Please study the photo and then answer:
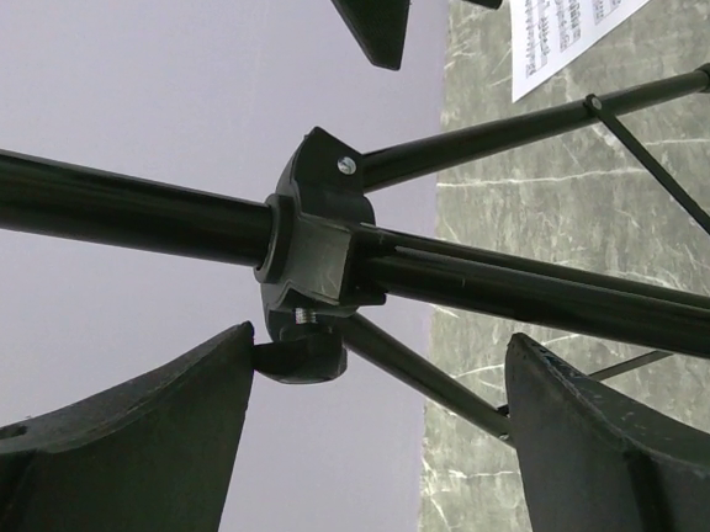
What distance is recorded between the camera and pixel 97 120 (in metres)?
0.541

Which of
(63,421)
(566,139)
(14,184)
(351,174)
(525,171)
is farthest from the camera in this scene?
(525,171)

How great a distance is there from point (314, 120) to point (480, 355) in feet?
1.070

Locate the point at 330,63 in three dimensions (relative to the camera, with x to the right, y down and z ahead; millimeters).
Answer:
(-27, -241, 644)

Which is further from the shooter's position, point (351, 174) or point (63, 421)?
point (351, 174)

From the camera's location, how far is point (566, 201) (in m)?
0.449

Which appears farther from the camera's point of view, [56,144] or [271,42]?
[271,42]

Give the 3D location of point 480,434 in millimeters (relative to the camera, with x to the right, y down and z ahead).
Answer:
(123, 165, 508)

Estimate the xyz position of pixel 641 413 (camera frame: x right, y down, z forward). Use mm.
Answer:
(49, 25, 85)

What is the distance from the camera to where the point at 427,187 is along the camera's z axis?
0.668m

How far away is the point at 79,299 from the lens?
1.679ft

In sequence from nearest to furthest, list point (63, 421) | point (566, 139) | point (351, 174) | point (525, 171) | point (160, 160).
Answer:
point (63, 421) < point (351, 174) < point (566, 139) < point (525, 171) < point (160, 160)

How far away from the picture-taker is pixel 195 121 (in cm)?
57.5

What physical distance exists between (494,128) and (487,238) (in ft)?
1.139

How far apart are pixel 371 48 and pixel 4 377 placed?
44.7 cm

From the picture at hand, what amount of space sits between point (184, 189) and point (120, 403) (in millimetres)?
70

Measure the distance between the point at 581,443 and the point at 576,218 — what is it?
385 millimetres

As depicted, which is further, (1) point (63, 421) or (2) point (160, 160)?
(2) point (160, 160)

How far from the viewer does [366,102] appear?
654mm

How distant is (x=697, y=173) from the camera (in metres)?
0.338

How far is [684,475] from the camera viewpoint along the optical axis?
55 millimetres

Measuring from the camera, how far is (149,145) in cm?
55.5

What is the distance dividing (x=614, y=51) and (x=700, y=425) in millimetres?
300
